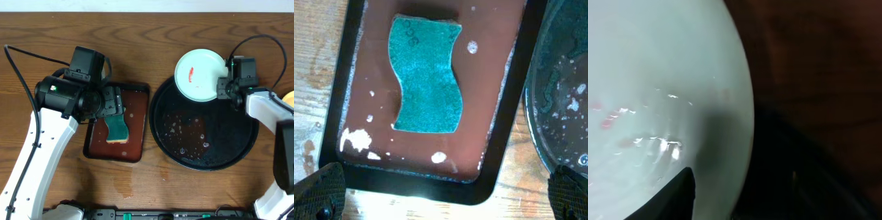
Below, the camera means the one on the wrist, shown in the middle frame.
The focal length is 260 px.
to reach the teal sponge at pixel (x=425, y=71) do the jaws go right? no
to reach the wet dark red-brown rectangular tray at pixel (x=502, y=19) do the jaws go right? yes
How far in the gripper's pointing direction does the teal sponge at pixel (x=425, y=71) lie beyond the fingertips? around 17.6 centimetres
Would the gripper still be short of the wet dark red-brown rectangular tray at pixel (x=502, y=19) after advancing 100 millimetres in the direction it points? yes
